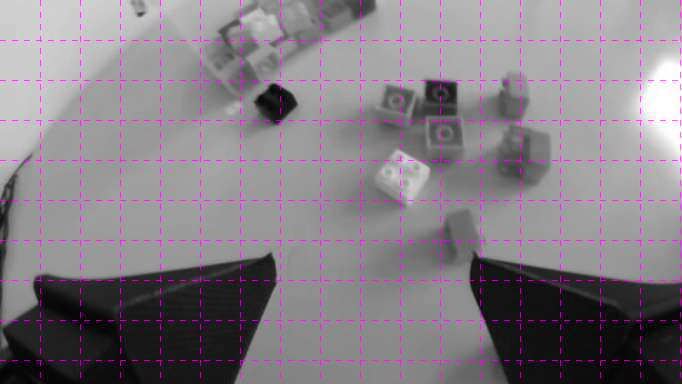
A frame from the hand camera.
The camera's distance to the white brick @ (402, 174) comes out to 10in.
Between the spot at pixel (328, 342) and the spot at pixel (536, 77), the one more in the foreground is the spot at pixel (328, 342).
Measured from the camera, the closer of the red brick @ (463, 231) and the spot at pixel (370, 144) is the red brick @ (463, 231).
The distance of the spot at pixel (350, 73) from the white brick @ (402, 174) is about 6in.
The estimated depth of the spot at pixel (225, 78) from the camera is 12in.
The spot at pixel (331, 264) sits 10in from the camera.
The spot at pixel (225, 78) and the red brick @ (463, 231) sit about 11in from each other.
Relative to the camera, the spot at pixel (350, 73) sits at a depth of 13in.
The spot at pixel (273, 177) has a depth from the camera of 12in.
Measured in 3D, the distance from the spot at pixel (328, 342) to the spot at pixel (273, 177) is 6in.
